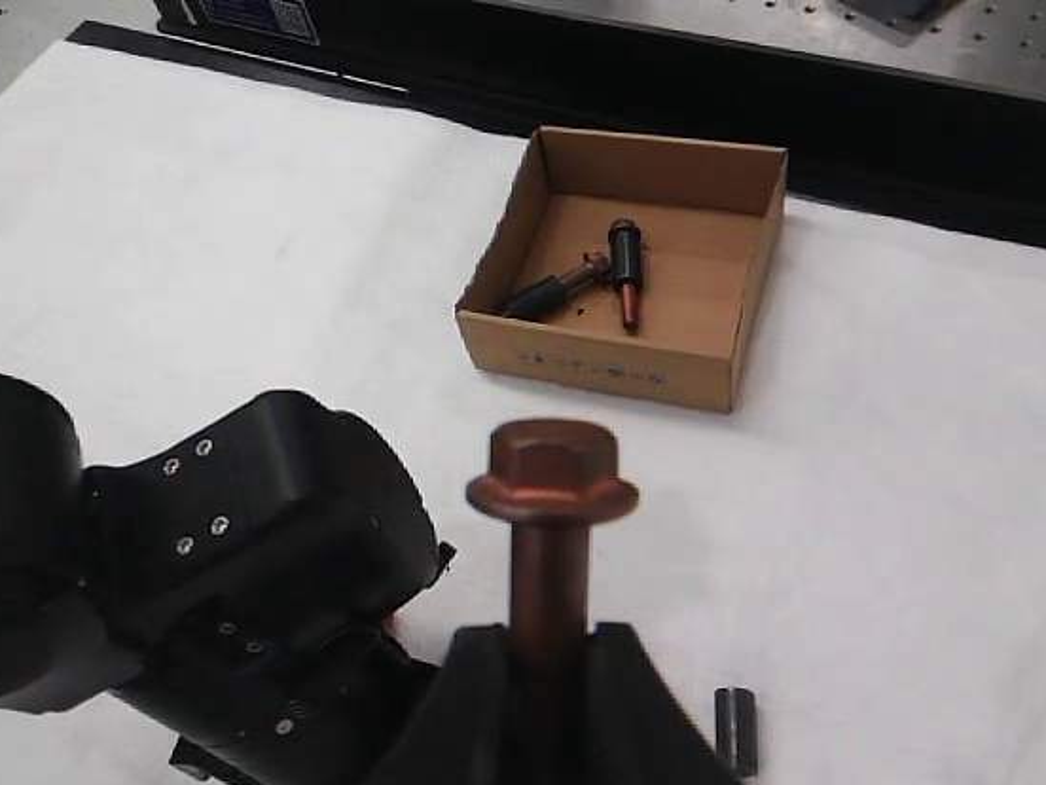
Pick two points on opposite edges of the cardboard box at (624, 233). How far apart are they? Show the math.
Actual span: about 14.9 cm
Edges: (595, 390), (643, 135)
Span in pixels = sqrt((643 - 595)^2 + (390 - 135)^2) = 259 px
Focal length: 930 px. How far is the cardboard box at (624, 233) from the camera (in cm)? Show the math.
Distance from the camera = focal length * actual span / span in pixels = 930 * 14.9 / 259 = 53.5 cm
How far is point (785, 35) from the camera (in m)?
0.532
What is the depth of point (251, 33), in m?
0.750
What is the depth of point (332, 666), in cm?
27.5
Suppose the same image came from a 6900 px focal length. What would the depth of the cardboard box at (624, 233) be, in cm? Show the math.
Distance from the camera = focal length * actual span / span in pixels = 6900 * 14.9 / 259 = 396.9 cm
